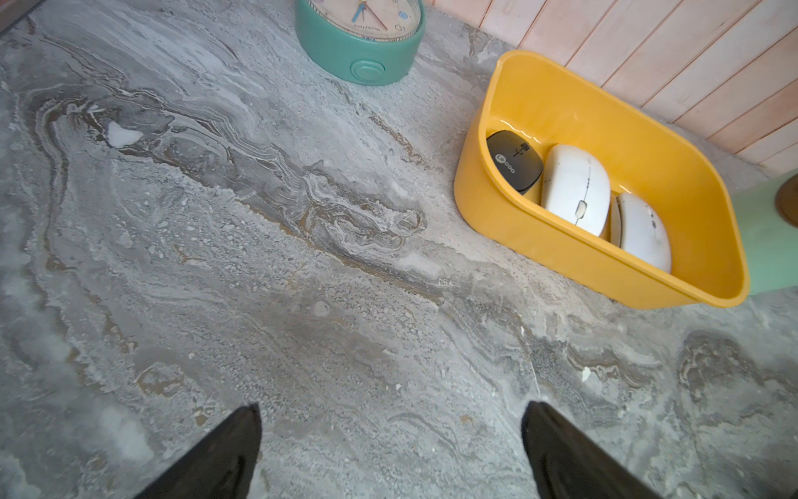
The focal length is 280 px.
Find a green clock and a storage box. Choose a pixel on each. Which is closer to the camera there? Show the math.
Green clock: pixel (358, 37), depth ≈ 23.3 cm
Storage box: pixel (541, 102), depth ≈ 26.8 cm
Compare the depths: 23.3 < 26.8
Answer: green clock
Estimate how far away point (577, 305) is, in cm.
24.3
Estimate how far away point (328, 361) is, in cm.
17.7
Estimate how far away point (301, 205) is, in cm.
20.9
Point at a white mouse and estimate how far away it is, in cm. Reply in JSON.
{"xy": [577, 194], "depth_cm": 24.3}
